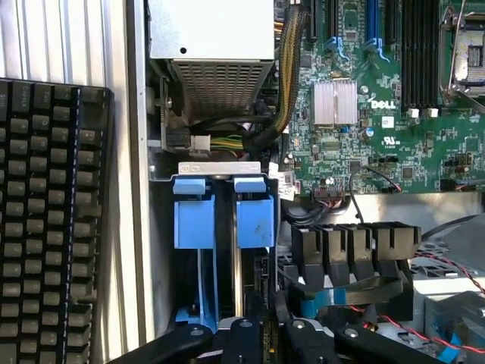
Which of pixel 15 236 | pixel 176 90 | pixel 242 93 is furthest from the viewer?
pixel 15 236

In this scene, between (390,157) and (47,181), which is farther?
(390,157)

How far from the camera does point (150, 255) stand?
0.491 feet

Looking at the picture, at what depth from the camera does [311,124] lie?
0.305 meters

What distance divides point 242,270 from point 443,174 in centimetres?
27.1

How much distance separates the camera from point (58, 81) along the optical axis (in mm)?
305

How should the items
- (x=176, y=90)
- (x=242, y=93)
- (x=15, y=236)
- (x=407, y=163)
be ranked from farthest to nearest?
(x=407, y=163) > (x=15, y=236) > (x=242, y=93) > (x=176, y=90)

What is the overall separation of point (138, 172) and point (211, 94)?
3.85 inches

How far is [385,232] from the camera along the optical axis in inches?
9.42

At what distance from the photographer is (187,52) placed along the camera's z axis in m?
0.148

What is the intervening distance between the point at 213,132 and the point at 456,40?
26.4 cm

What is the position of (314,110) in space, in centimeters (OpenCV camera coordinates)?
(7.1, -7.4, 29.4)

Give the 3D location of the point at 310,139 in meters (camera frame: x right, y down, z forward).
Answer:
(0.070, -0.047, 0.306)

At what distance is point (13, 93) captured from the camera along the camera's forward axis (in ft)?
0.884

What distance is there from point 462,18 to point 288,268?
317mm

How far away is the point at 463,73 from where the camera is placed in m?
0.314

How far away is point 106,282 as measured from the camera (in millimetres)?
314

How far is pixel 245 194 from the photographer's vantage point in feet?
0.550

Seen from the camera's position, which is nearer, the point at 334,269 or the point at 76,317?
the point at 334,269

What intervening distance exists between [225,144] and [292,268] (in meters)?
0.109

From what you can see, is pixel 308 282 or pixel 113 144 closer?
pixel 308 282

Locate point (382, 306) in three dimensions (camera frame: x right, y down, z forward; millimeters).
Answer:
(112, 96, 235)

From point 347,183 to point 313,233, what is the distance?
0.103 m
